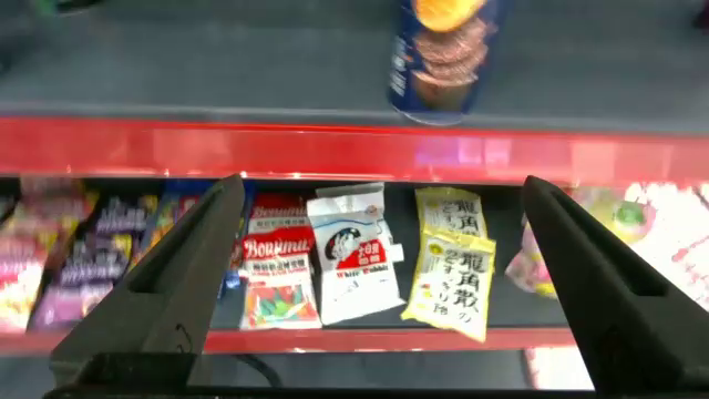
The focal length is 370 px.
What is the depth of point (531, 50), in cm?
32.9
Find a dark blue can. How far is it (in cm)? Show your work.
Position in the image: (444, 55)
Edges: (394, 49), (482, 65)
Size in the image = √((482 - 394)² + (65 - 49)²) = 89 px
Actual size ≈ 5.7 cm
Distance from the camera = focal length · actual size / size in the image = 370 · 5.7 / 89 = 23.7 cm
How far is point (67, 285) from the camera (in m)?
0.595
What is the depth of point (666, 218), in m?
0.573
